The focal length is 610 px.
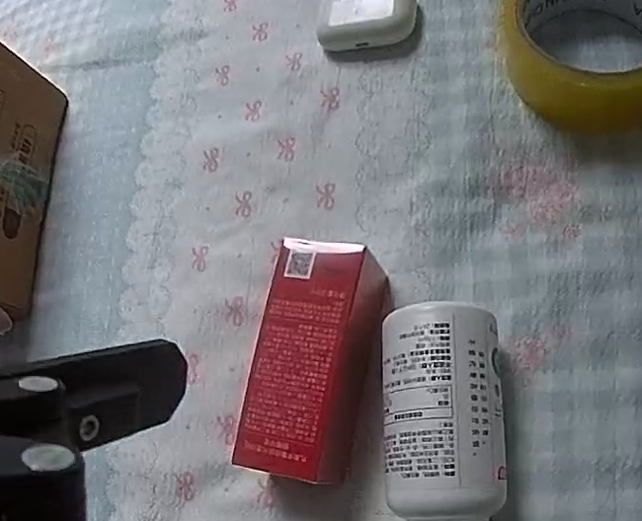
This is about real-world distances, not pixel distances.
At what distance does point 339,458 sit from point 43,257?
249 millimetres

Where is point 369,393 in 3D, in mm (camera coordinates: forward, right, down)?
(268, 22, 60)

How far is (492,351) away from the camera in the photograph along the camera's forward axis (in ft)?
0.759

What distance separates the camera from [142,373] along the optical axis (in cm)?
11.7

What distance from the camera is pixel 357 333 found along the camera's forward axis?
0.845 ft

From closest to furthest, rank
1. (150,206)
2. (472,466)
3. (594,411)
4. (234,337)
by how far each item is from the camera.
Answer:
(472,466), (594,411), (234,337), (150,206)

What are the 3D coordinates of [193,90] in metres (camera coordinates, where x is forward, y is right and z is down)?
(0.371, -0.083, -0.110)

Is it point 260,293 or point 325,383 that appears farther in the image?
point 260,293

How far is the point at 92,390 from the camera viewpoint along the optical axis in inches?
4.05

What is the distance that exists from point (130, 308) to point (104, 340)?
2.5 centimetres

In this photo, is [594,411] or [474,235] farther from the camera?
[474,235]

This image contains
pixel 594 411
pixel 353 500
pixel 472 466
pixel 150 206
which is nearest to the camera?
pixel 472 466

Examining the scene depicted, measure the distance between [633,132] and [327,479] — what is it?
8.59 inches

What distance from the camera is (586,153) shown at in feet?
0.894

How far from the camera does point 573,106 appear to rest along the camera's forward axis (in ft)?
0.855

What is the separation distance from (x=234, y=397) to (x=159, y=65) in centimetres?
23.3

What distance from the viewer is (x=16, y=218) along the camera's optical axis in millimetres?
359

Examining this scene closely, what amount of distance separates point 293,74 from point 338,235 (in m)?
0.108

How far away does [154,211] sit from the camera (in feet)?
1.152

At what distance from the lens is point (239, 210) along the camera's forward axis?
1.082ft

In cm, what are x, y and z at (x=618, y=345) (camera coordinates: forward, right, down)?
(23.6, 12.7, 3.4)

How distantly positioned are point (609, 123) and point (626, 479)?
0.168 metres

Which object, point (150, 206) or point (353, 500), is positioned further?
point (150, 206)
